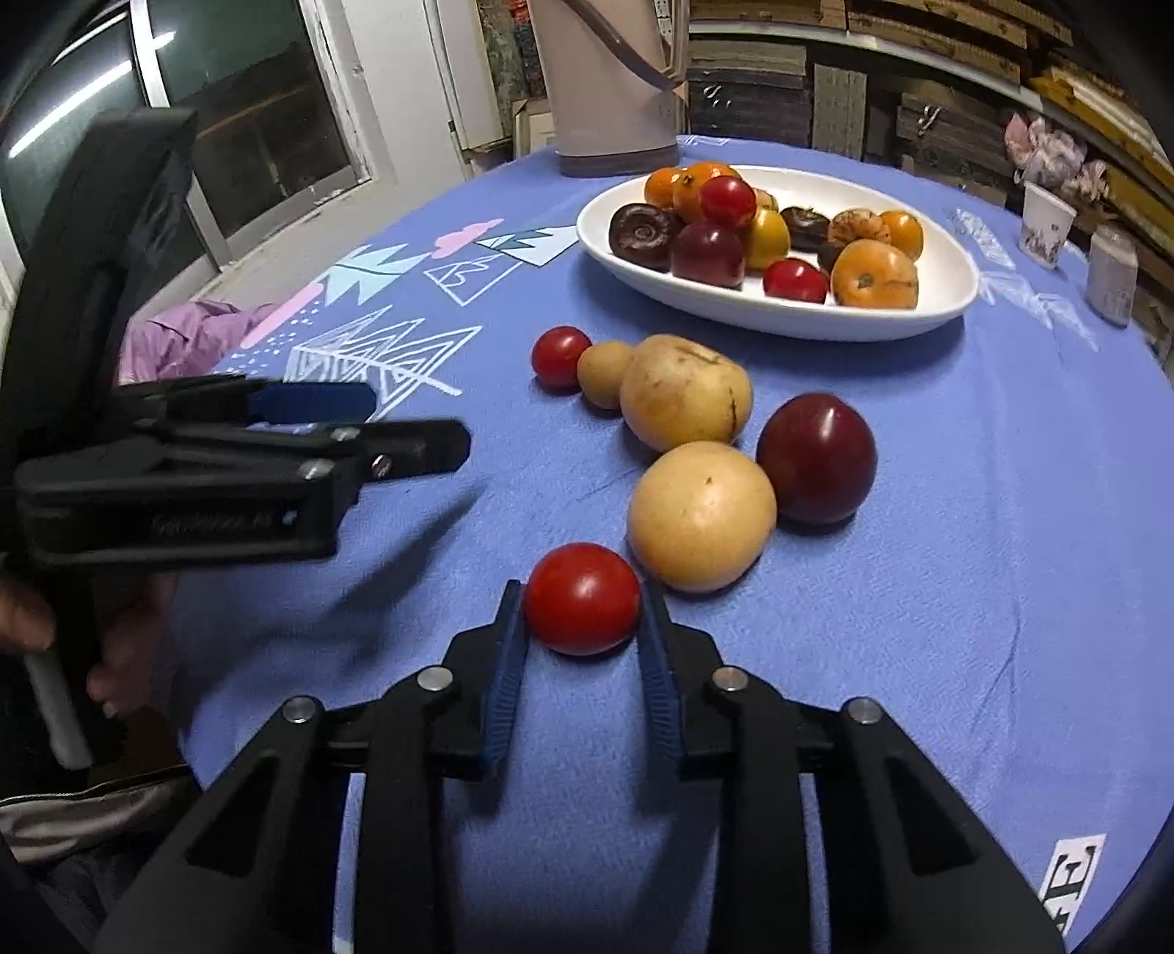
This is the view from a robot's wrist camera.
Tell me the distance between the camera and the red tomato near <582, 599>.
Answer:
Around 10.6 centimetres.
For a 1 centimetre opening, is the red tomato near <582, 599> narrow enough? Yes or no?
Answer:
No.
